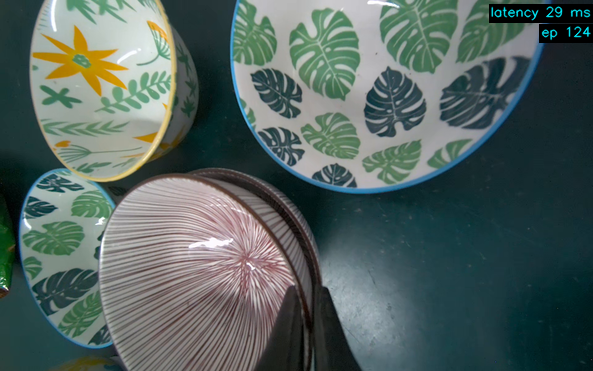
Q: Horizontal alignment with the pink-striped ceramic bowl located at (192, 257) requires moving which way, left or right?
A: Left.
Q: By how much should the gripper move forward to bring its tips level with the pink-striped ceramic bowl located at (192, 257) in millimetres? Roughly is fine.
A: 33 millimetres.
